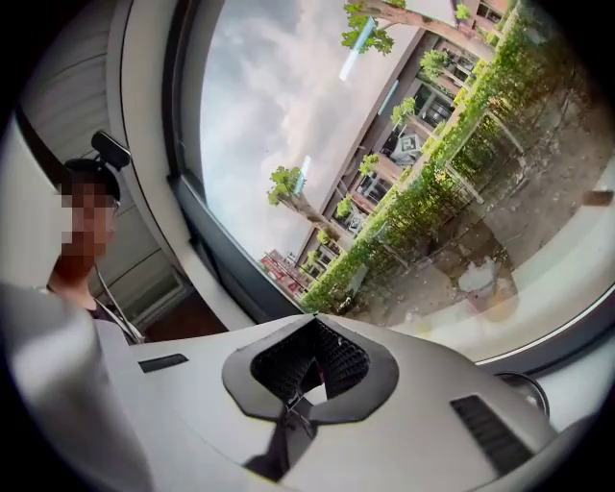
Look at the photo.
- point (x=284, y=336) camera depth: 7.2 centimetres.
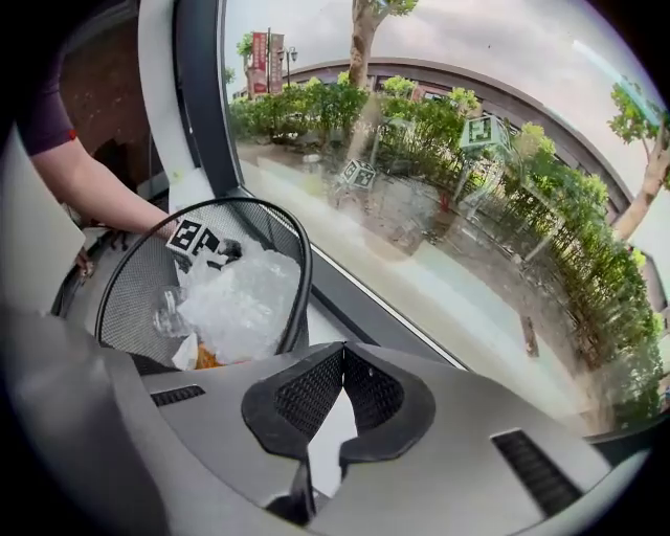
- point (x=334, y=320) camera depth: 35.8 centimetres.
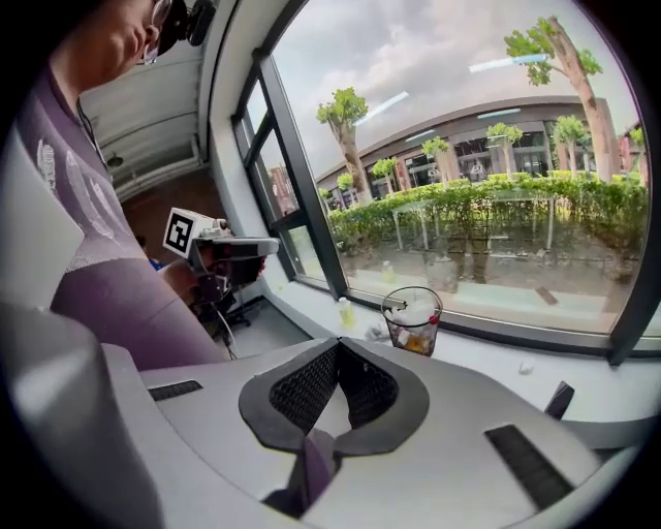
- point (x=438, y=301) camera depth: 50.4 centimetres.
